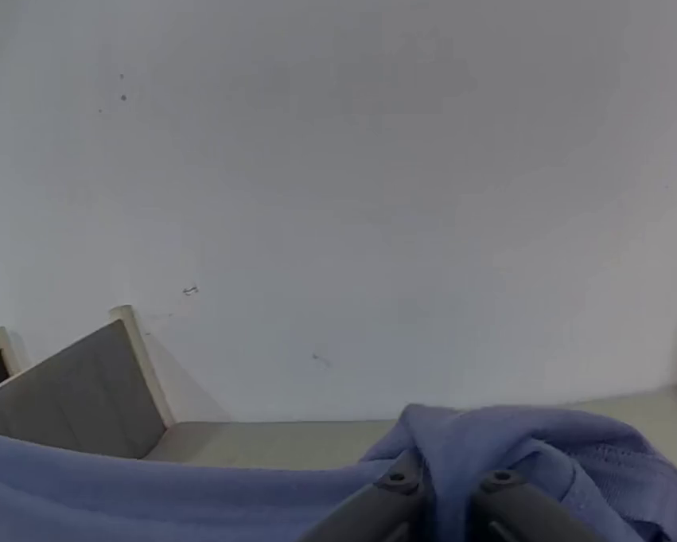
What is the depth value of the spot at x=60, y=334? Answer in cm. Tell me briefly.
Roughly 148.2 cm from the viewpoint.
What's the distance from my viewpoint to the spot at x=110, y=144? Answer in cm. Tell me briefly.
116.8 cm from the camera.
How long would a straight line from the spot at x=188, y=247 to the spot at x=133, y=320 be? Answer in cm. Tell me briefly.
Best guess: 33.4 cm.
